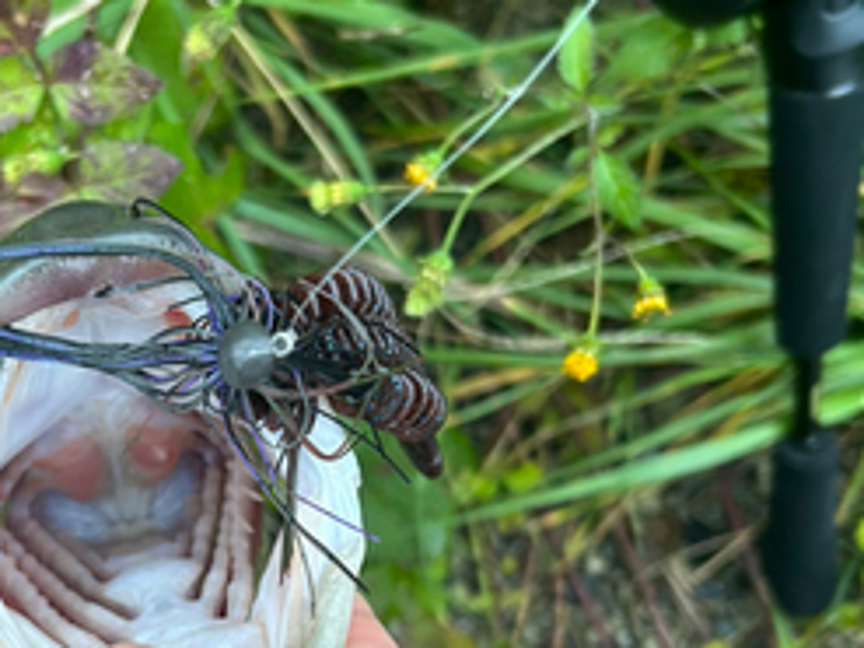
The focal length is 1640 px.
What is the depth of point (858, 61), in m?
0.327
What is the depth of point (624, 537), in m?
0.469
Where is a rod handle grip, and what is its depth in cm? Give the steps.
Position in the image: (802, 523)
Edge pixels: (799, 614), (806, 436)
Size in pixels = sqrt((806 - 799)^2 + (614 - 436)^2) = 178 px
Real size: about 4.7 cm
Depth = focal length * real size / size in pixels = 1640 * 4.7 / 178 = 43.3 cm
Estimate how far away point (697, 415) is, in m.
0.452
